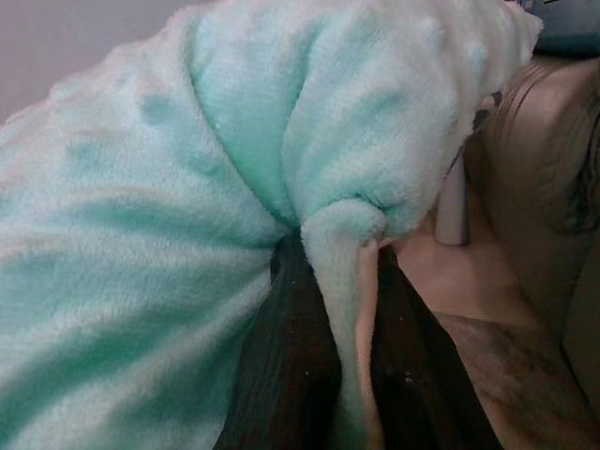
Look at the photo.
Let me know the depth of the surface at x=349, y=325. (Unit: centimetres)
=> 6.3 cm.
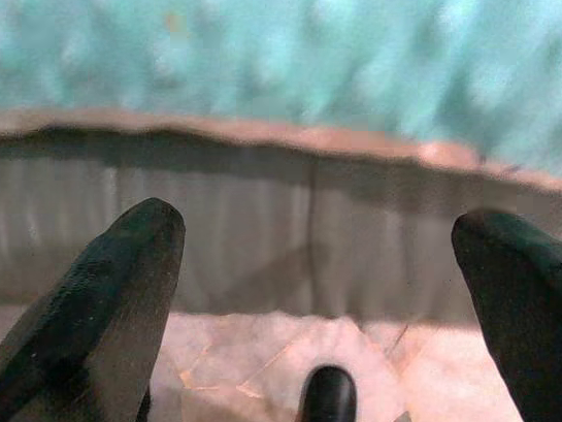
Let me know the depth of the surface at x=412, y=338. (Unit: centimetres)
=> 63.0 cm.
